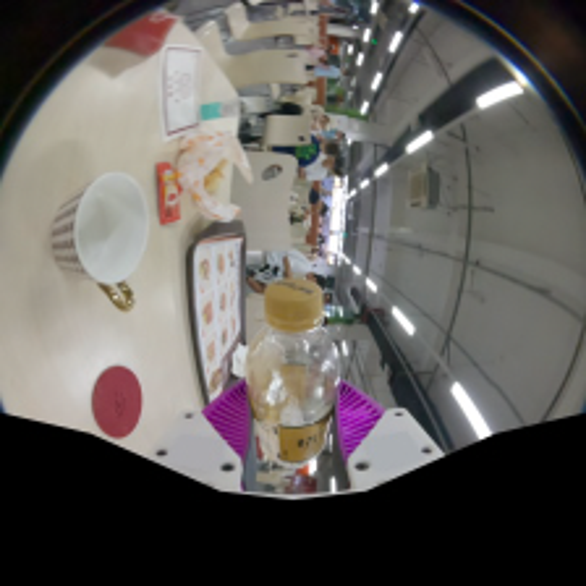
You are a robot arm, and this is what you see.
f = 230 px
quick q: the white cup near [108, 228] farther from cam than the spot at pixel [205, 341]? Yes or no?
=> no
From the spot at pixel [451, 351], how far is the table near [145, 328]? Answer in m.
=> Looks like 4.20 meters.
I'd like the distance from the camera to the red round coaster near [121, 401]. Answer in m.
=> Looks like 0.17 meters.
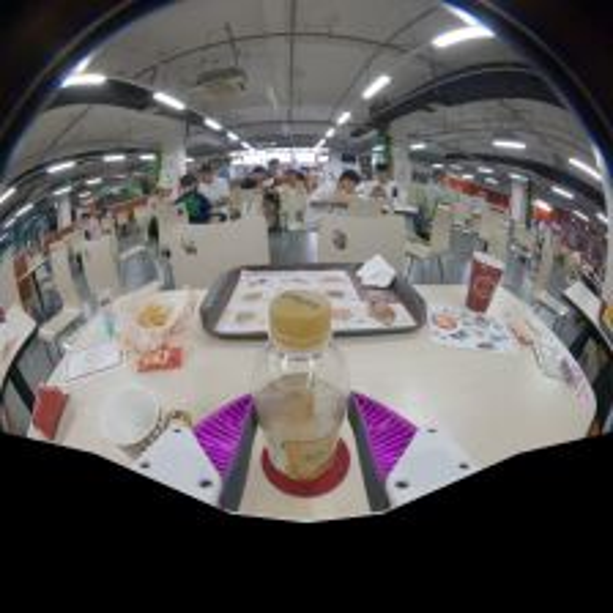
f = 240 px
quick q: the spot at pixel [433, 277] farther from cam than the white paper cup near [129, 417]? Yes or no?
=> yes
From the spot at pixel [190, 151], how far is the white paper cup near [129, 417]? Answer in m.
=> Looks like 8.34 meters.
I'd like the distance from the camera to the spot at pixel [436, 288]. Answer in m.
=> Looks like 0.55 meters.
